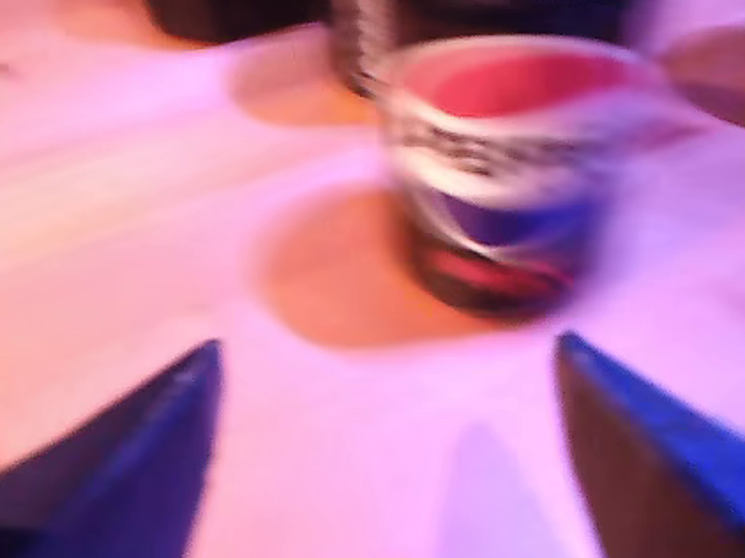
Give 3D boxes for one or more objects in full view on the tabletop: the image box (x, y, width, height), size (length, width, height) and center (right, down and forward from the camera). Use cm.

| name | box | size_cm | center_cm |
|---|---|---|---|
| pepsi can | [383, 35, 260, 281] | [5.6, 1.3, 8.9] | [3.1, -2.0, 19.4] |

